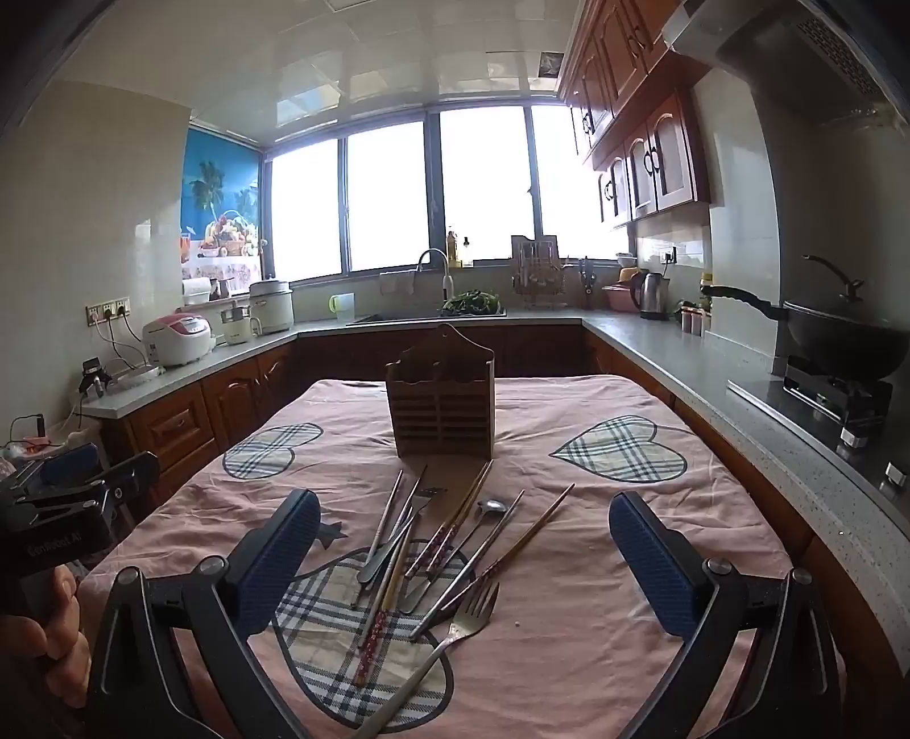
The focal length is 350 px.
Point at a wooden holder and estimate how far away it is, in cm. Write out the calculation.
Pixel: (441, 383)
Edge pixels: (439, 454), (440, 325)
Size in pixels = sqrt((440 - 439)^2 + (454 - 325)^2) = 129 px
True size: about 18.7 cm
Distance = focal length * true size / size in pixels = 350 * 18.7 / 129 = 50.7 cm
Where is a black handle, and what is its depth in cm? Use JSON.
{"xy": [715, 291], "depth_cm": 54.0}
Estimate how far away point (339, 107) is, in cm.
166.7
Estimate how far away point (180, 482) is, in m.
0.88
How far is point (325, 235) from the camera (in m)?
2.21
